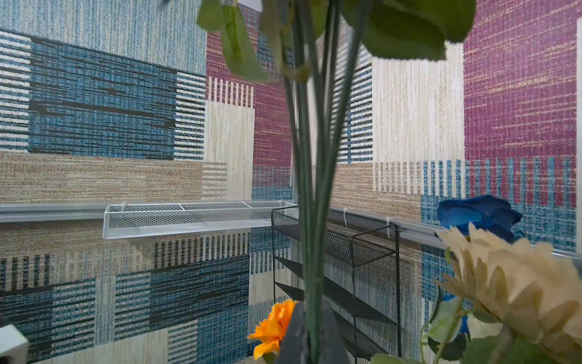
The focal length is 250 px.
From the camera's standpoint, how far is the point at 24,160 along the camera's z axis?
0.543 m

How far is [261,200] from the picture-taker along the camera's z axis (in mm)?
801

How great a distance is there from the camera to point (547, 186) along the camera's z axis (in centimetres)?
31.6

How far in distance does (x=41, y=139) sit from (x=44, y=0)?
0.852 feet

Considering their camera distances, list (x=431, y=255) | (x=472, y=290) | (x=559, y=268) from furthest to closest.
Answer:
(x=431, y=255), (x=472, y=290), (x=559, y=268)

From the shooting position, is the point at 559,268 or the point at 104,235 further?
the point at 104,235

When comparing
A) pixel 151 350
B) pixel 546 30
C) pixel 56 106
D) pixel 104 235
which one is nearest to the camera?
pixel 546 30

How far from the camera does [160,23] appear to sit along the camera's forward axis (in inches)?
25.15

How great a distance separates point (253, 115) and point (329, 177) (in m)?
0.737

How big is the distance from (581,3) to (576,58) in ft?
0.200

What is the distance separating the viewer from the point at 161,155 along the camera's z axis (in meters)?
0.658

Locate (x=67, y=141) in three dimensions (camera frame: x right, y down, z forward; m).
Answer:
(-0.466, -0.081, 0.572)

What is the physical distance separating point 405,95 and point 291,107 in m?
0.500

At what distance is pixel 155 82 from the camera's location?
0.642 meters

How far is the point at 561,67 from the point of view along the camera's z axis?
29.5 centimetres

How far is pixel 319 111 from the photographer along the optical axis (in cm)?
6.6

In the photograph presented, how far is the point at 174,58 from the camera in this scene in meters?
0.658

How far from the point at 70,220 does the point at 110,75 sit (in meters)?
0.301

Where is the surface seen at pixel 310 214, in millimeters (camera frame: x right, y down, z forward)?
(6, 8, 69)

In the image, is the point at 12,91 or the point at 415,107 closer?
the point at 415,107

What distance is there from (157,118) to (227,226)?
0.302m

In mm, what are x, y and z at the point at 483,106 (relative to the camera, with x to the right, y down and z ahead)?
(306, -112, 375)

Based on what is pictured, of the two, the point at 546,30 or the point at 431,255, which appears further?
the point at 431,255
